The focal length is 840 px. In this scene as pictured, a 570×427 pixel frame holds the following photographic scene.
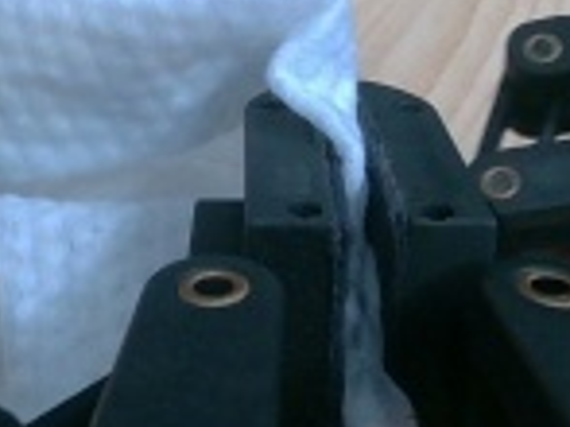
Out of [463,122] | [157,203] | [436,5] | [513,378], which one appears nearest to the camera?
[513,378]

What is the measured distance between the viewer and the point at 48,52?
10.9 cm

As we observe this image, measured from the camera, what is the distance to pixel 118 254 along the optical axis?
12.0 centimetres

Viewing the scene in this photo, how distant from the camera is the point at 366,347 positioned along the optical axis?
0.293 feet

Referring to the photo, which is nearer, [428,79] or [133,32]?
[133,32]

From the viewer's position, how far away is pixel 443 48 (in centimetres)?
31.4

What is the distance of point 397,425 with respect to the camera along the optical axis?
0.089m

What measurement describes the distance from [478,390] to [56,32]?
6.8 centimetres

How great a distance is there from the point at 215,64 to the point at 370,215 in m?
0.032

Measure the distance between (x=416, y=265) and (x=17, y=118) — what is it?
64mm

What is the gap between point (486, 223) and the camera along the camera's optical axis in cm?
7.9

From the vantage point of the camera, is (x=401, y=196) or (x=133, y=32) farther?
(x=133, y=32)

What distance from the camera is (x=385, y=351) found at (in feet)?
0.282

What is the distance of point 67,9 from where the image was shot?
105mm

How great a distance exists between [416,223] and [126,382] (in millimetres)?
31

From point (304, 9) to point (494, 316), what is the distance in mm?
51

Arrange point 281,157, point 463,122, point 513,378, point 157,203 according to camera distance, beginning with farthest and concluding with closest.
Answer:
point 463,122, point 157,203, point 281,157, point 513,378

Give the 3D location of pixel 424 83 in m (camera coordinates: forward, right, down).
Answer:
(0.297, 0.049, -0.046)

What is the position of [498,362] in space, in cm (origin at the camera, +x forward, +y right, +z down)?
(6.9, 1.7, 1.2)

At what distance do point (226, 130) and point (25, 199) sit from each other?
33 millimetres

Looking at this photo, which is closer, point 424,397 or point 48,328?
point 424,397

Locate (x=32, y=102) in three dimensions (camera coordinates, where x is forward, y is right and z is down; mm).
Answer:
(114, -35, -15)

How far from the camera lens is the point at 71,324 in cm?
12.0
